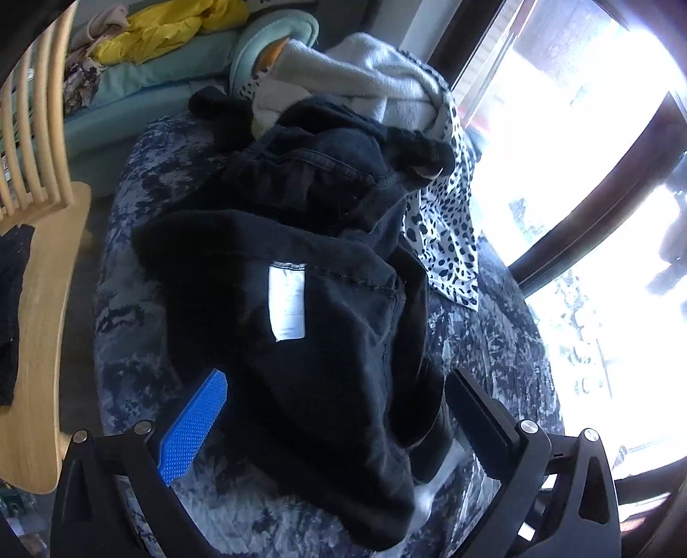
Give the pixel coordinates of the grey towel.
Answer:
(365, 82)

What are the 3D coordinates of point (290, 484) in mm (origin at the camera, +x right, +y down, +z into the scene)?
(-43, 157, 210)

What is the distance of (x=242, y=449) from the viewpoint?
0.225 meters

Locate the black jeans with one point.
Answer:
[309, 301]

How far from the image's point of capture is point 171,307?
23.5 cm

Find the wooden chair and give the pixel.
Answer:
(39, 266)

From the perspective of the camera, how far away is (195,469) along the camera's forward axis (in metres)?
0.205

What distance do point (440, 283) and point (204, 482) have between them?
327 millimetres

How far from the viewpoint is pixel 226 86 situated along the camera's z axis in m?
0.531

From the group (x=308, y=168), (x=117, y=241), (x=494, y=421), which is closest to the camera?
(x=494, y=421)

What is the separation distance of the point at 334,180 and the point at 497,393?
0.294 meters

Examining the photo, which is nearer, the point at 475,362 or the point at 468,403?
the point at 468,403

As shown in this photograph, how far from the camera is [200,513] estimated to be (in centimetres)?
18.7

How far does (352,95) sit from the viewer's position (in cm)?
25.4

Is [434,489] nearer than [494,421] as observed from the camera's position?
No

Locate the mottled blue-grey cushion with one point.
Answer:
(494, 344)

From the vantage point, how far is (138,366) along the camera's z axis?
227mm

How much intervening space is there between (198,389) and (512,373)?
362mm

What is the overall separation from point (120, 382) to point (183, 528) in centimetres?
25.3

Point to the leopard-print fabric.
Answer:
[447,232]

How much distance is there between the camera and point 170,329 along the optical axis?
0.236 meters

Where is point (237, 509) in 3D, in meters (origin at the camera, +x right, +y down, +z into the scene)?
(-0.091, 0.186, 0.200)
